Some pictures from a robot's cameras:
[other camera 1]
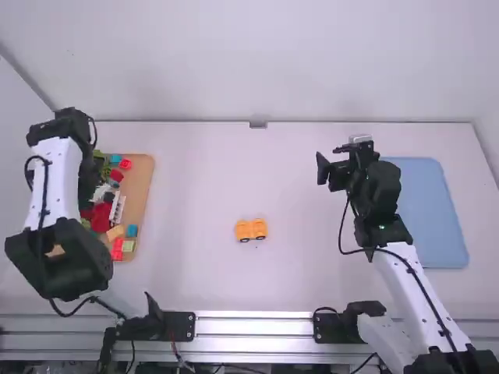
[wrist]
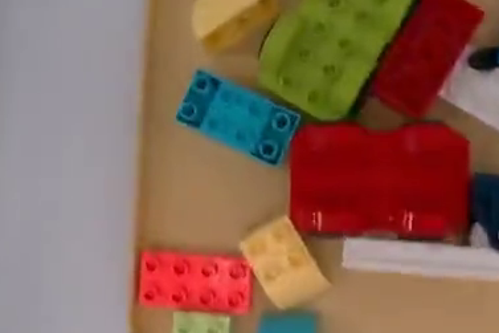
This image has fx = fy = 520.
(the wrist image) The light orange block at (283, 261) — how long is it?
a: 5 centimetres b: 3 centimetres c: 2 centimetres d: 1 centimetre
a: 5 centimetres
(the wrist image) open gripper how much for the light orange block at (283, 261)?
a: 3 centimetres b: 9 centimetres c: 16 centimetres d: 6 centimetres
a: 3 centimetres
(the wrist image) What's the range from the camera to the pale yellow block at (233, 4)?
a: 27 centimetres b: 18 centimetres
a: 27 centimetres
